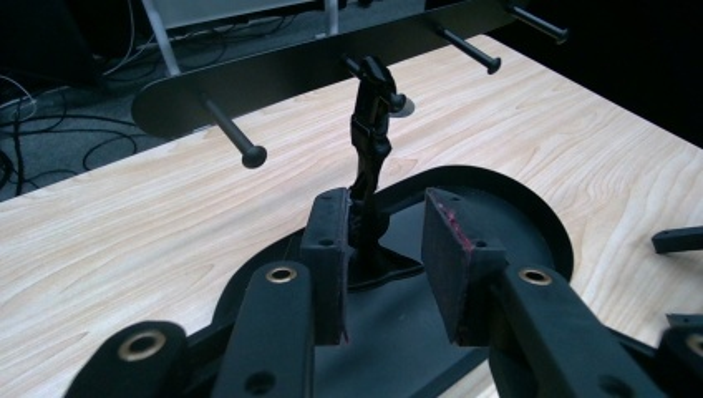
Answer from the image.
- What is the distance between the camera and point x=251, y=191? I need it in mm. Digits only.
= 356
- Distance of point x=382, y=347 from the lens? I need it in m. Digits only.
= 0.262
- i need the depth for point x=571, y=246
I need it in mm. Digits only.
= 292
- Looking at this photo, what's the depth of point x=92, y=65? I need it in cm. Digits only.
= 123.9
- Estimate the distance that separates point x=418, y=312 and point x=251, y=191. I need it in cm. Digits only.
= 19.5
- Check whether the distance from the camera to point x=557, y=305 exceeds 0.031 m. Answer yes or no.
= Yes.
